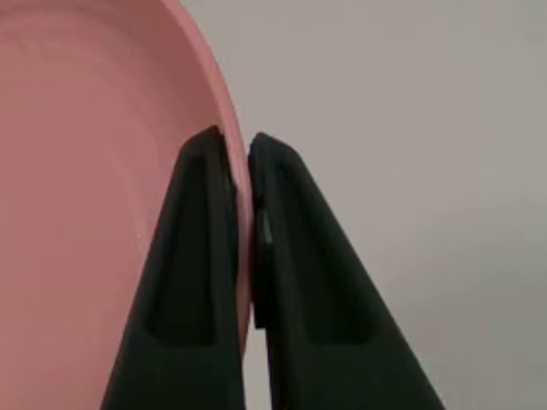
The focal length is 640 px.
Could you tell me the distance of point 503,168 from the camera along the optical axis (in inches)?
15.39

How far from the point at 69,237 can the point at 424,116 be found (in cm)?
32.9

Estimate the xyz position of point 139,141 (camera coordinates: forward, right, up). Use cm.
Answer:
(14.2, -3.1, 1.4)

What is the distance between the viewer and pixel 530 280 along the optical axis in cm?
34.5

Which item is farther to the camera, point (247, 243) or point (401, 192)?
point (401, 192)

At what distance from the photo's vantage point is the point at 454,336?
0.34 metres

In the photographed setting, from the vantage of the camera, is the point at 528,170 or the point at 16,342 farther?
the point at 528,170

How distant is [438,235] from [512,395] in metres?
0.10

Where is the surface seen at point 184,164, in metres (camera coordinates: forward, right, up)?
(0.105, -0.015, 0.007)

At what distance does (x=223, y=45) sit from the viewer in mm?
553

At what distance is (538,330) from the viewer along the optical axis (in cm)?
32.8

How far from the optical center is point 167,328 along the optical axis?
3.23 inches

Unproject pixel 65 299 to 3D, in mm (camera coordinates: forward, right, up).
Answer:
(145, -48, -22)

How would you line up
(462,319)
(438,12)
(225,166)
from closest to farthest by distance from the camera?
(225,166) < (462,319) < (438,12)

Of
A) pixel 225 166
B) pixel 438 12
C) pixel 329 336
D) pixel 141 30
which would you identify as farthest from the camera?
pixel 438 12

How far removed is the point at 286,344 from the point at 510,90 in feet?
1.27

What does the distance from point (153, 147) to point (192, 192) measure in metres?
0.04

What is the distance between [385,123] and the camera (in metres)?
0.44

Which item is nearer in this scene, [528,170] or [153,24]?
[153,24]

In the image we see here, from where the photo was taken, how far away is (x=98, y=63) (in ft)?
0.49

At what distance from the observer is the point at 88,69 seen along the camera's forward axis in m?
0.15
